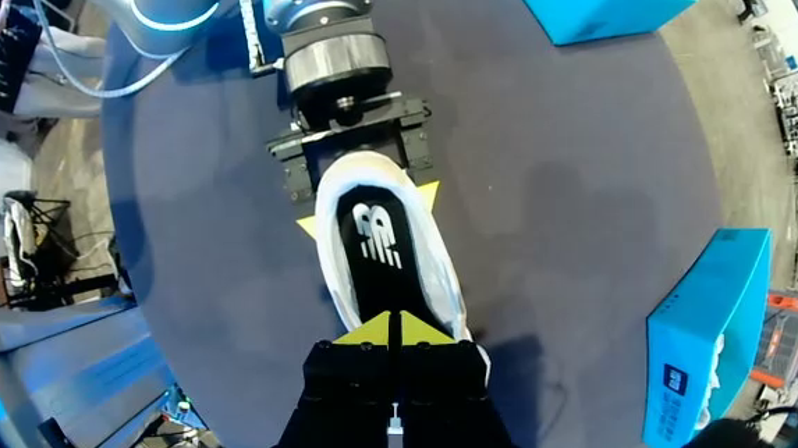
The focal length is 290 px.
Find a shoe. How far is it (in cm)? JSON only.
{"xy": [385, 259], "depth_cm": 24.2}
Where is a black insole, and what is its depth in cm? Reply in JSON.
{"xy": [375, 233], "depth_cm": 24.2}
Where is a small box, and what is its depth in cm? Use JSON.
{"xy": [602, 2], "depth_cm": 18.9}
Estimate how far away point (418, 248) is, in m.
0.225
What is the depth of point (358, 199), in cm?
24.2
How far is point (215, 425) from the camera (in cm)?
26.1
